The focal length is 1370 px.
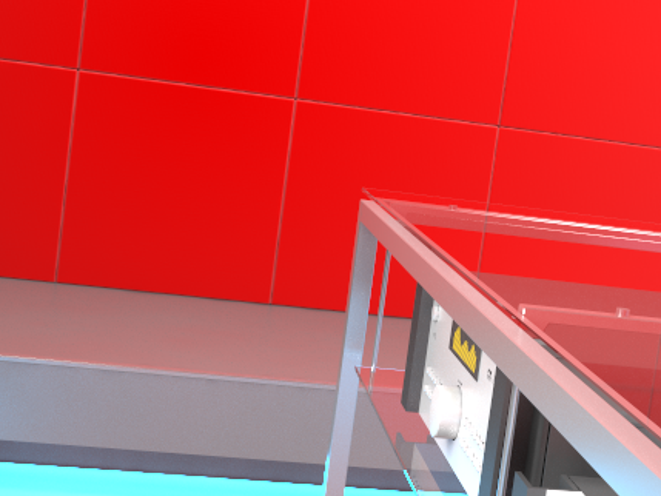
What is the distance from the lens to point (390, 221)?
4.92 feet

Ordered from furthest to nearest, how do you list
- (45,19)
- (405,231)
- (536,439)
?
(45,19) > (405,231) > (536,439)

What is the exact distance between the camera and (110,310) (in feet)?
9.98

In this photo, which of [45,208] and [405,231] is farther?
[45,208]

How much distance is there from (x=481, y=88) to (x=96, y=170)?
93 centimetres

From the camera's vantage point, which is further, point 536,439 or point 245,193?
point 245,193

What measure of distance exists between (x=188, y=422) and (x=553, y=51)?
1.37 metres

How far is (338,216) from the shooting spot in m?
3.33

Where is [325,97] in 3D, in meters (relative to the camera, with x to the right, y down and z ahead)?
(-0.01, -0.36, 3.29)

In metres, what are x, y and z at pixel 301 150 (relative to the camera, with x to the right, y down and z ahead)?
(-0.07, -0.23, 3.30)

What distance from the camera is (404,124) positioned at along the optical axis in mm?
3312

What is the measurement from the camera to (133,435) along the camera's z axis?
254cm

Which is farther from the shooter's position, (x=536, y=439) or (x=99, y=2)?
(x=99, y=2)

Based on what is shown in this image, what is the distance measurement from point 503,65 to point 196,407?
1.25 m

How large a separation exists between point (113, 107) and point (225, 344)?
728mm

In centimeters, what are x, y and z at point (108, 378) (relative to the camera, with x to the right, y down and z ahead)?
(-39, 23, 252)

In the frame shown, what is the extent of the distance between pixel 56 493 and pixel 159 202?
2.99 ft

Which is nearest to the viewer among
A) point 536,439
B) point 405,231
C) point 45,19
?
point 536,439

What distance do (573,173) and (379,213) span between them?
189 cm

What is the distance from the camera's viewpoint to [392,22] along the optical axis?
3.27m

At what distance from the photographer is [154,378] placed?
2.53 m

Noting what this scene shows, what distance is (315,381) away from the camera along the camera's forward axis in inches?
101

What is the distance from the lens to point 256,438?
8.41ft
